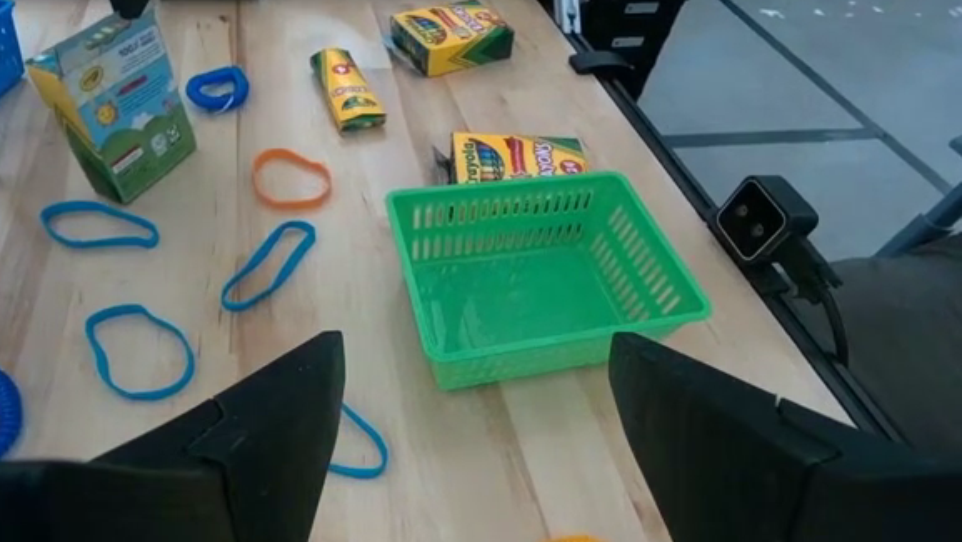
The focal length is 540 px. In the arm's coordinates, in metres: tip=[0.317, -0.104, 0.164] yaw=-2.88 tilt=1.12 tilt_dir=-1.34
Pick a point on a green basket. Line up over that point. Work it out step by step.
Green basket: at (546, 269)
Where the gripper would land: below the image
Offset right in the image ~ 0.072 m
Offset up in the image ~ 0.183 m
Image right, in the arm's axes = (cos(yaw), sin(yaw)) = (cos(-2.88), sin(-2.88)) = (-0.966, -0.259)
Image up, in the arm's axes = (-sin(yaw), cos(yaw)) = (0.259, -0.966)
Move = offset right * image right + offset up * image up = 0.072 * (-0.966, -0.259) + 0.183 * (0.259, -0.966) = (-0.022, -0.195) m
New position = tip + move = (0.317, -0.104) + (-0.022, -0.195) = (0.295, -0.299) m
Distance to move = sqrt((-0.022)**2 + (-0.195)**2) = 0.196 m
Lined up to begin with (within 0.02 m)? 0.196 >= 0.02, so no
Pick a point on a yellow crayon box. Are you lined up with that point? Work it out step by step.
Yellow crayon box: at (452, 37)
Where the gripper would land: below the image
Offset right in the image ~ 0.014 m
Offset up in the image ~ 0.433 m
Image right, in the arm's axes = (cos(yaw), sin(yaw)) = (cos(-2.88), sin(-2.88)) = (-0.966, -0.259)
Image up, in the arm's axes = (-sin(yaw), cos(yaw)) = (0.259, -0.966)
Move = offset right * image right + offset up * image up = 0.014 * (-0.966, -0.259) + 0.433 * (0.259, -0.966) = (0.099, -0.422) m
New position = tip + move = (0.317, -0.104) + (0.099, -0.422) = (0.416, -0.526) m
Distance to move = sqrt(0.099**2 + (-0.422)**2) = 0.433 m
Lined up (within 0.02 m)? 0.433 >= 0.02, so no
